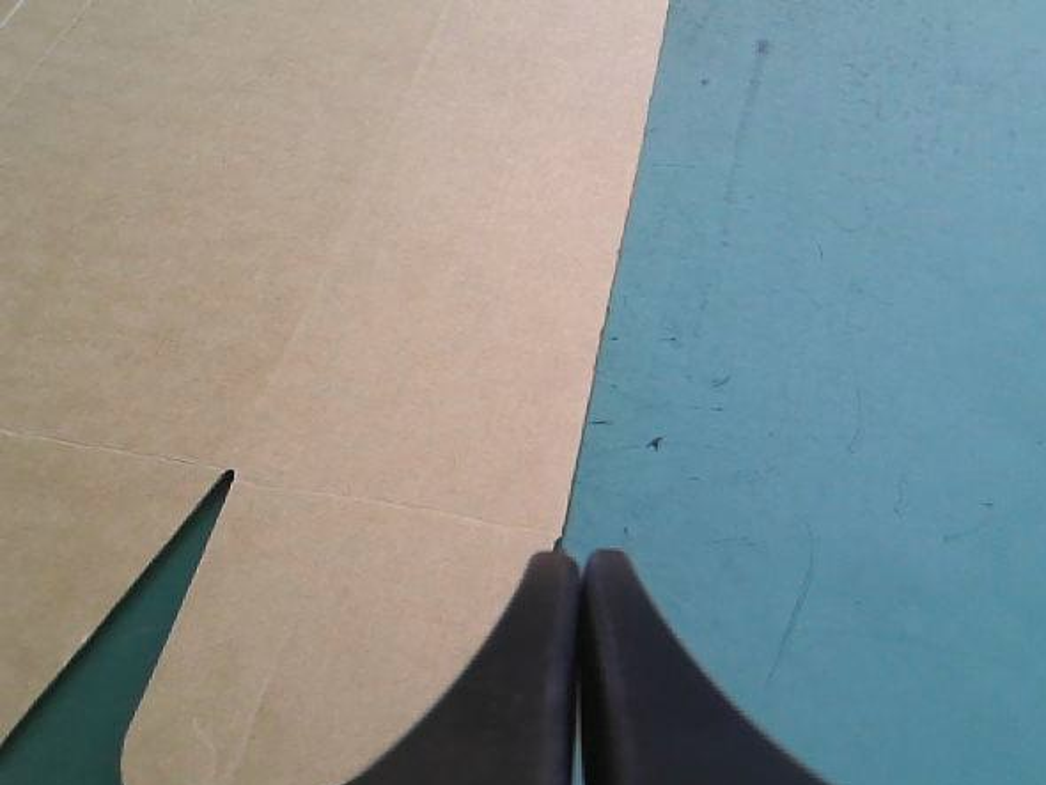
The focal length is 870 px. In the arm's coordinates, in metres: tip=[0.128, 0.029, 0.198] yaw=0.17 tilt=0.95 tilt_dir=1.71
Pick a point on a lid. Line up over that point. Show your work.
Lid: pixel (355, 266)
Going straight down, the gripper lands at: (541, 777)
Gap right in the image ~ -0.072 m
Gap up in the image ~ 0.166 m
Image right, in the arm's axes = (cos(yaw), sin(yaw)) = (cos(0.17), sin(0.17)) = (0.986, 0.169)
Image up, in the arm's axes = (-sin(yaw), cos(yaw)) = (-0.169, 0.986)
Move = gap right * image right + gap up * image up = -0.072 * (0.986, 0.169) + 0.166 * (-0.169, 0.986) = (-0.099, 0.152) m
Goal = tip + move = (0.128, 0.029) + (-0.099, 0.152) = (0.029, 0.181) m
Length of the move = sqrt((-0.099)**2 + 0.152**2) = 0.181 m
Lined up before the move (within 0.02 m)? 0.181 >= 0.02, so no
